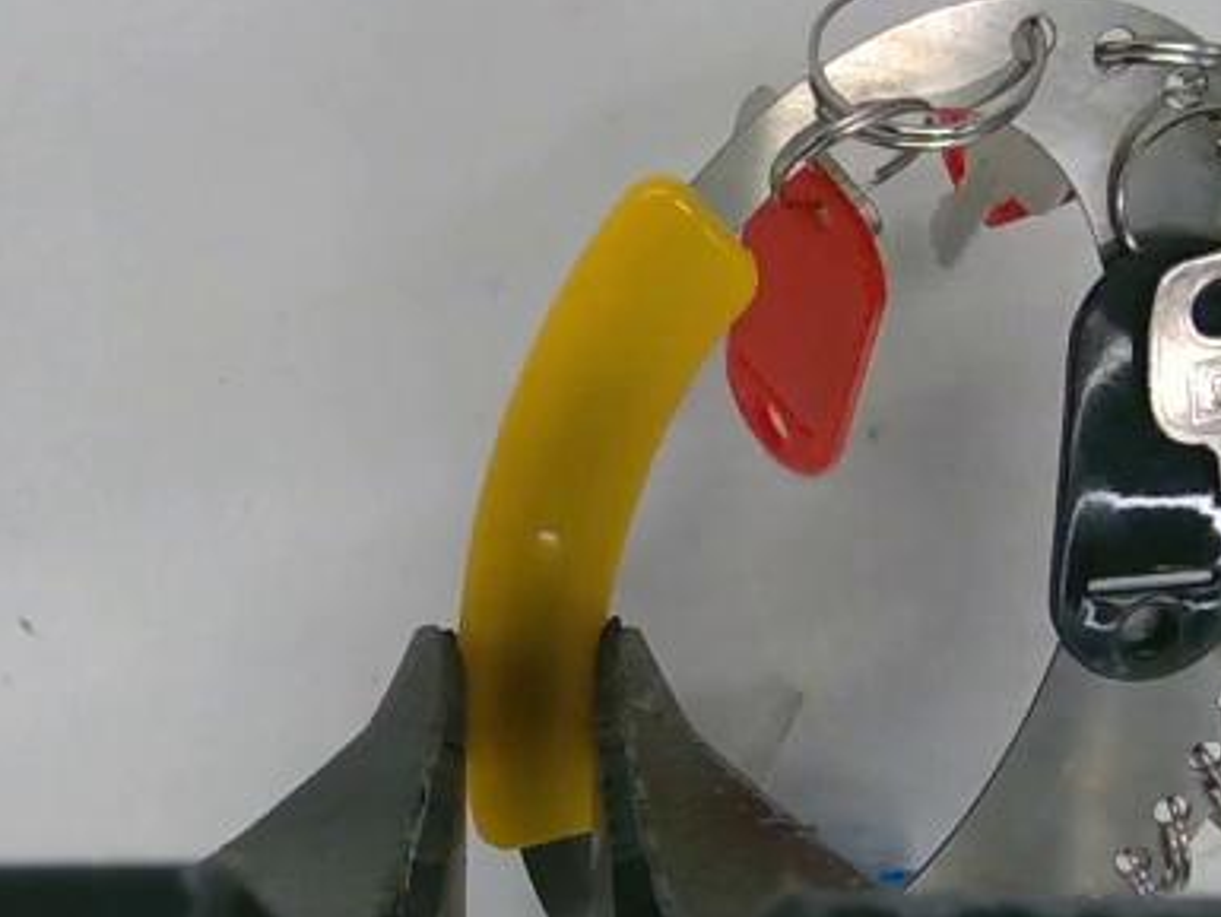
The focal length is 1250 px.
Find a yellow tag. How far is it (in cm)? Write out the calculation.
Location: (658, 290)
Edge pixels: (482, 834), (680, 181)
Size in pixels = sqrt((680 - 482)**2 + (834 - 181)**2) = 682 px
Physical size ~ 7.5 cm
Depth = focal length * physical size / size in pixels = 1250 * 7.5 / 682 = 13.7 cm
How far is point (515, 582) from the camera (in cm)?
13.7
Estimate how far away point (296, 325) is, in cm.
26.8
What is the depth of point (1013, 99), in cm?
12.6
